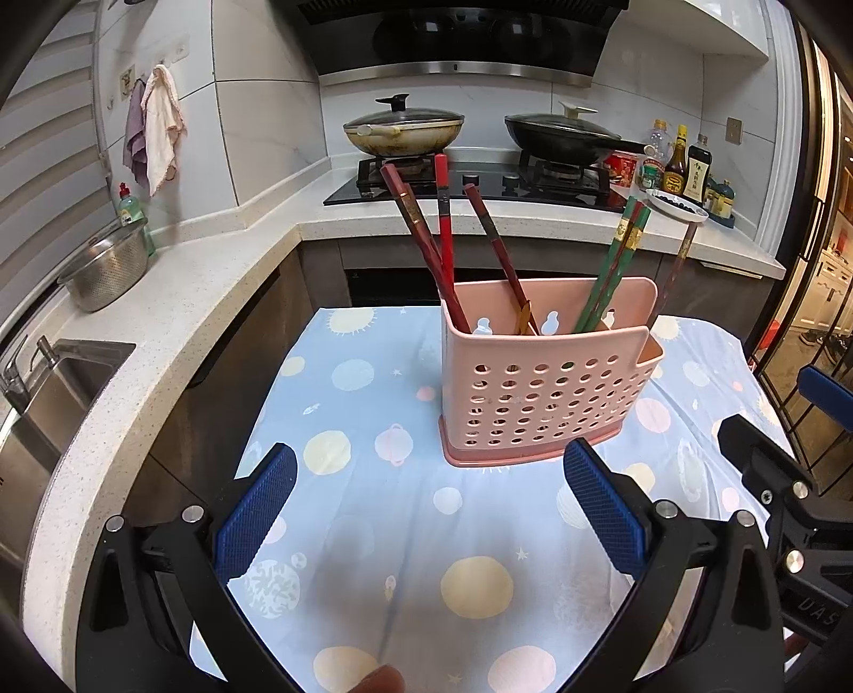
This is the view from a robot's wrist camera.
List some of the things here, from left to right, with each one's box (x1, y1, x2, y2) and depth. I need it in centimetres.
1. black gas stove: [324, 151, 626, 214], 73.9 cm
2. beige wok with lid: [343, 93, 464, 158], 62.7 cm
3. red chopstick: [381, 164, 471, 334], 18.0 cm
4. red chopstick: [434, 154, 455, 284], 17.4 cm
5. pink plastic utensil holder: [439, 277, 664, 467], 21.7 cm
6. red chopstick: [463, 183, 540, 335], 18.0 cm
7. black frying pan: [505, 116, 646, 166], 63.5 cm
8. green chopstick: [573, 196, 638, 334], 21.1 cm
9. green chopstick: [583, 207, 651, 332], 20.8 cm
10. white plate: [647, 189, 709, 224], 62.7 cm

